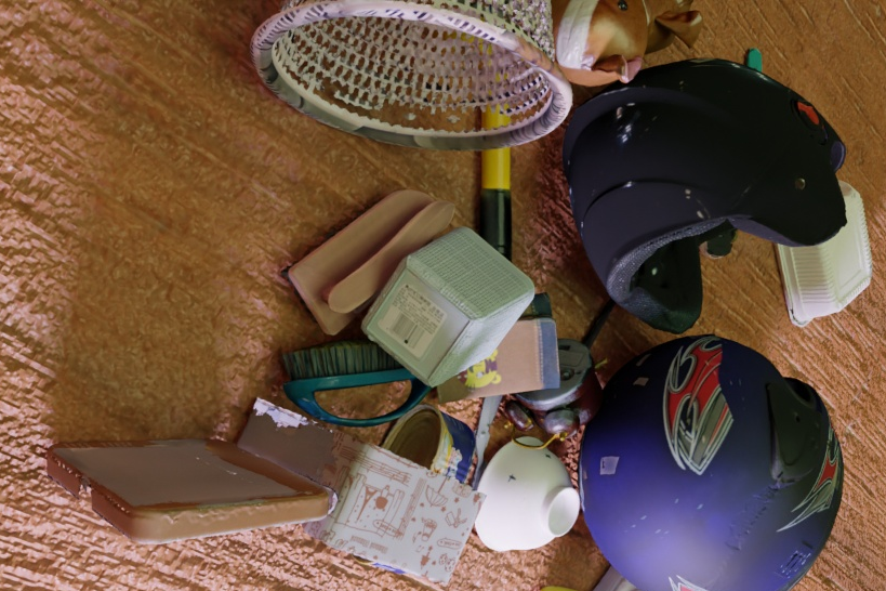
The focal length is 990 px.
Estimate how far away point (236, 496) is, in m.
0.665
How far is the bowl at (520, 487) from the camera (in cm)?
97.1
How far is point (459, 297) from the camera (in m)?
0.752
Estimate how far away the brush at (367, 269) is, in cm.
80.1
